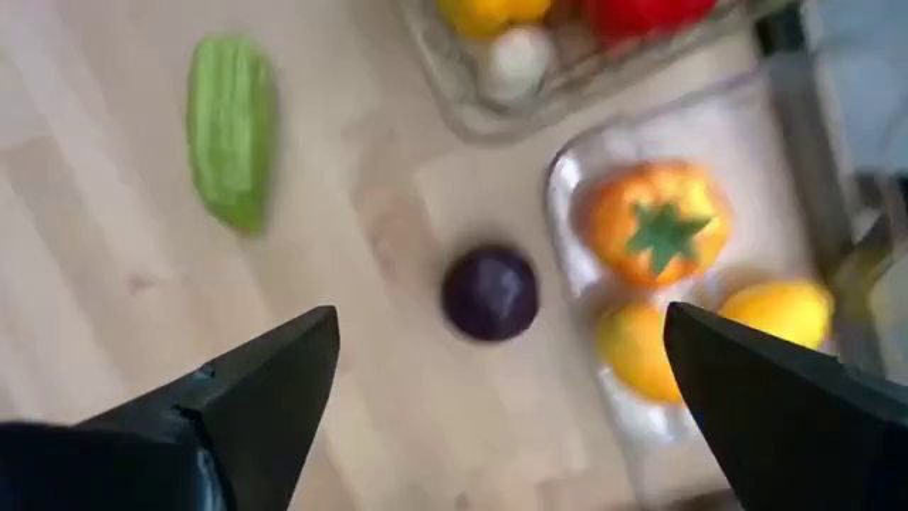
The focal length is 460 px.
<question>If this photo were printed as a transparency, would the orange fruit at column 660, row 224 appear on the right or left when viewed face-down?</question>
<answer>left</answer>
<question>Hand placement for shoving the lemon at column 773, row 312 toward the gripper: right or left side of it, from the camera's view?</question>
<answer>right</answer>
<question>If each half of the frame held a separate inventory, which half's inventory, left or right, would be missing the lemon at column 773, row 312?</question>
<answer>left</answer>
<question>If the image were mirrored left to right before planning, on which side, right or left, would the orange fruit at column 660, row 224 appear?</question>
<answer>left</answer>
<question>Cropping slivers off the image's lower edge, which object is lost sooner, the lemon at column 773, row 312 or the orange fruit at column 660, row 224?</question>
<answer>the lemon</answer>
